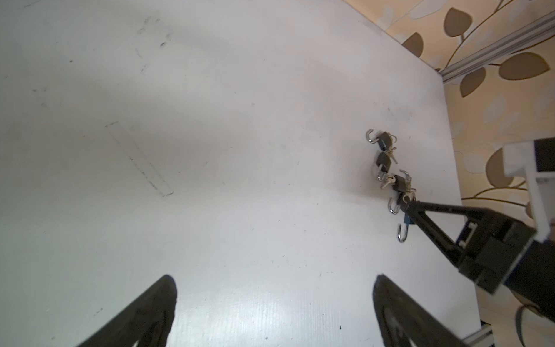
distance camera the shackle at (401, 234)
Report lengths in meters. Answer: Around 0.412m
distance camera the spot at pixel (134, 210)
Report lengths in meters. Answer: Around 0.201m
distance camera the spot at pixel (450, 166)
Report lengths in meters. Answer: Around 0.584m
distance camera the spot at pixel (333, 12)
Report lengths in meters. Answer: Around 0.433m
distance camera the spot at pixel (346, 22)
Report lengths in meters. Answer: Around 0.452m
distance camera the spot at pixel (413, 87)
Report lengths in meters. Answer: Around 0.553m
